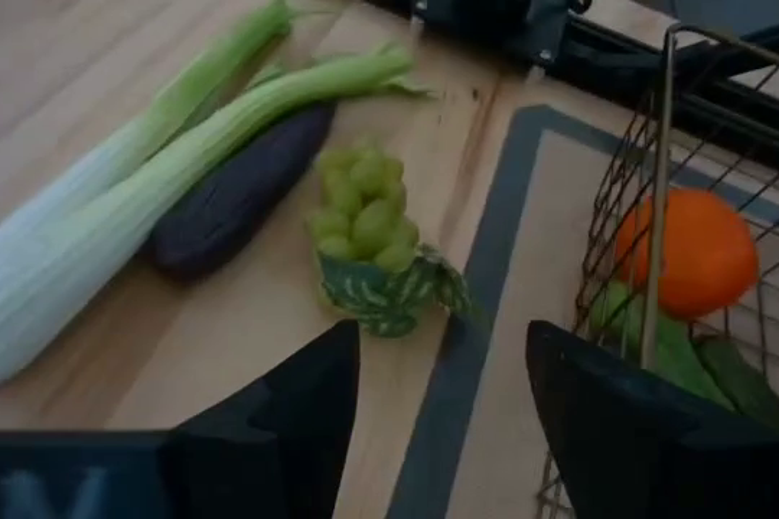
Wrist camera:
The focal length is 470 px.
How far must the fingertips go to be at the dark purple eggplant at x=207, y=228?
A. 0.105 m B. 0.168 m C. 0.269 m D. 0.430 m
B.

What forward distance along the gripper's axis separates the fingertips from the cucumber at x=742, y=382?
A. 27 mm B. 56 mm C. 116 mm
C.

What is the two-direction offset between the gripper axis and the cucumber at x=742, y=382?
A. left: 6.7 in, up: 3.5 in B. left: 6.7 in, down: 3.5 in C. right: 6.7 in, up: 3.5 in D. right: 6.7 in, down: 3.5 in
D.

